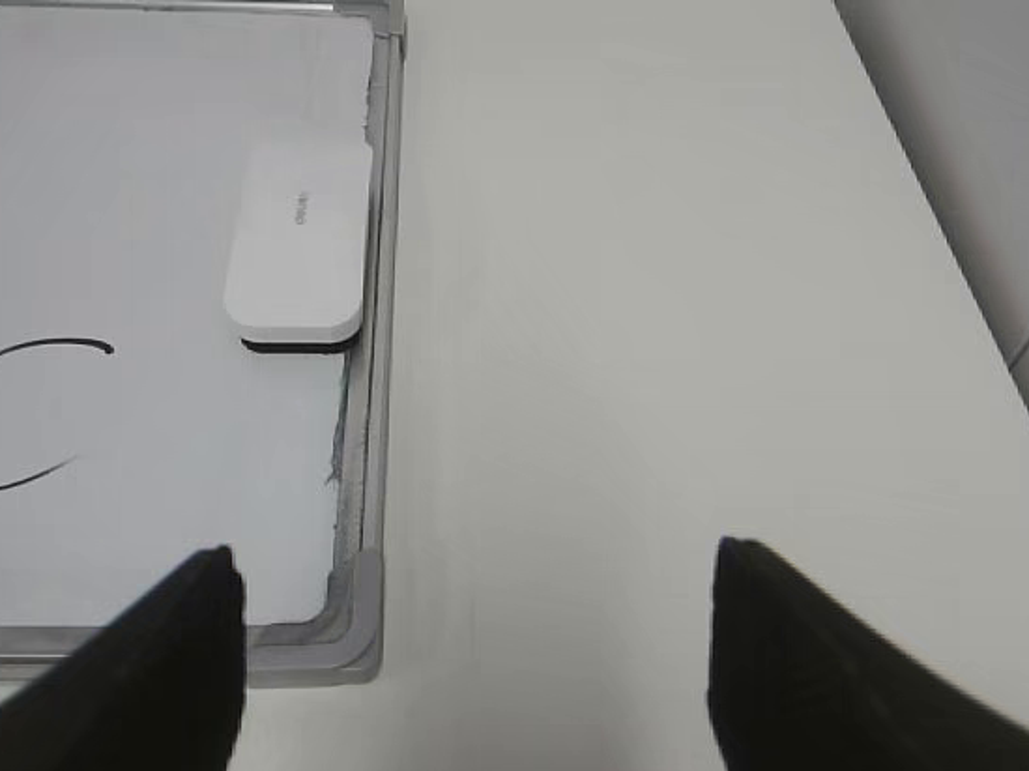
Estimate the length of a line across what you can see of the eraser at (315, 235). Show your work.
Physical size ~ 6.4 cm
Endpoints: (233, 232), (368, 238)
Size in pixels = sqrt((368 - 233)**2 + (238 - 232)**2) = 135 px
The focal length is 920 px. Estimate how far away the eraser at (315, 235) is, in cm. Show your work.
Distance = focal length * physical size / size in pixels = 920 * 6.4 / 135 = 43.6 cm
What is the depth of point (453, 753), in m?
0.32
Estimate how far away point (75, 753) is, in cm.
7.3
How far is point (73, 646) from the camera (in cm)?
33.3
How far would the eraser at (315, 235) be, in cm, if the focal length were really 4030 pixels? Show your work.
Distance = focal length * physical size / size in pixels = 4030 * 6.4 / 135 = 191.1 cm
